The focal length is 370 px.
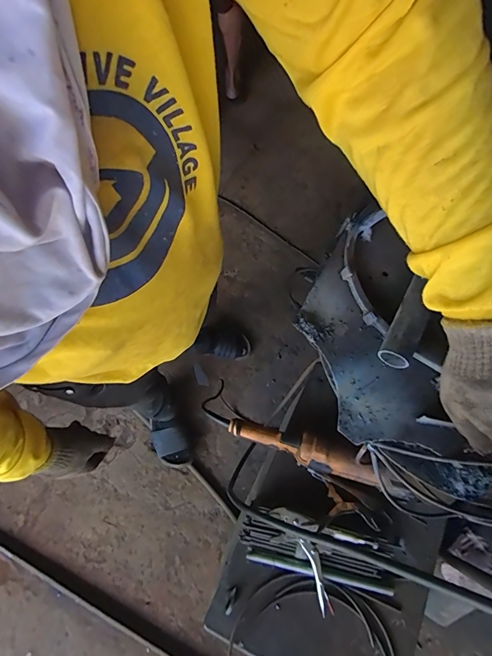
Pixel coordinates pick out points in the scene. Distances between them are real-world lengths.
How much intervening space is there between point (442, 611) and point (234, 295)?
1.074m

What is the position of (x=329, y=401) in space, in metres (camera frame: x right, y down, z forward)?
(0.165, 0.145, 0.733)

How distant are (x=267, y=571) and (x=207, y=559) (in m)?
0.550

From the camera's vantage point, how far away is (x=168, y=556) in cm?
107.7

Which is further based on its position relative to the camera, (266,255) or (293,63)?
(266,255)

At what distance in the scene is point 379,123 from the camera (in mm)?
243

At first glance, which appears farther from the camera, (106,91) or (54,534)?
(54,534)

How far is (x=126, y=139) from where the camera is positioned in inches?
8.62

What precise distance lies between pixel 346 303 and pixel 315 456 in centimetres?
31.4

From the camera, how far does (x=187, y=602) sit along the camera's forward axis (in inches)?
40.85

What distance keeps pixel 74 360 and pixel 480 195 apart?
1.107 feet

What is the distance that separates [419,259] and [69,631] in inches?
51.09

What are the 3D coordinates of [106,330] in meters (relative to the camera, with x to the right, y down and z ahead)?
(-0.113, 0.002, 0.300)

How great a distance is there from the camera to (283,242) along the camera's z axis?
143.4 centimetres

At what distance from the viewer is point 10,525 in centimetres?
109.1

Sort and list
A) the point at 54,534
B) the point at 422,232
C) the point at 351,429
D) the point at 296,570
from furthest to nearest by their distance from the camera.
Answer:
the point at 54,534
the point at 296,570
the point at 351,429
the point at 422,232

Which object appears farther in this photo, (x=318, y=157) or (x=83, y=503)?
(x=318, y=157)

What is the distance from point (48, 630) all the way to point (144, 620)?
0.265 metres

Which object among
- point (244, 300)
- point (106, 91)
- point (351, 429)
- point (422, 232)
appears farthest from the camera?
point (244, 300)

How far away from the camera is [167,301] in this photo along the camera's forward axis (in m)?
0.316

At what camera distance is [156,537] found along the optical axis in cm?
107.8

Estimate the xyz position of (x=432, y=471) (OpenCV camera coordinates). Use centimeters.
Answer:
(20.4, 15.8, 40.8)

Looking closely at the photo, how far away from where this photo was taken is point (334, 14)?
205 mm
